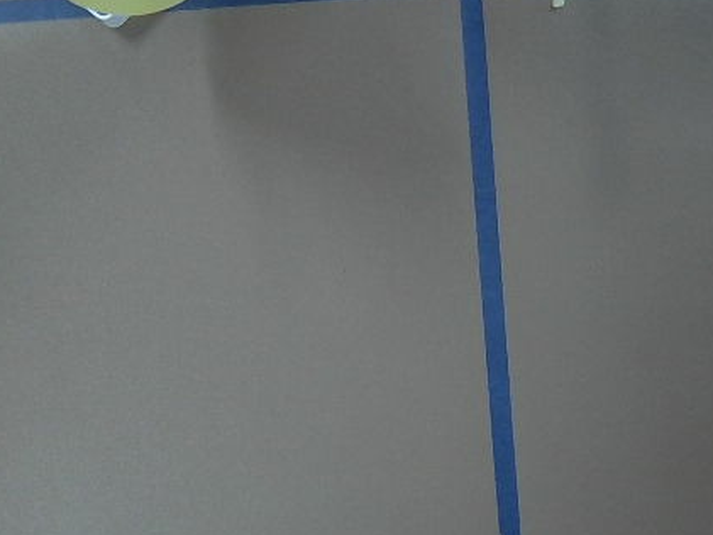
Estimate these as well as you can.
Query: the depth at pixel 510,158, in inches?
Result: 13.9 inches.
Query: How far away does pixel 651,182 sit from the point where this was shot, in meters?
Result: 0.353 meters.
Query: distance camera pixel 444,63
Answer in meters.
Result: 0.351 meters.
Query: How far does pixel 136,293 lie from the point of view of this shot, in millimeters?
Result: 355 millimeters.
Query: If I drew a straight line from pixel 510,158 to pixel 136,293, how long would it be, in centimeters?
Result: 17.8 centimeters.
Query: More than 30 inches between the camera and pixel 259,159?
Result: Nope.
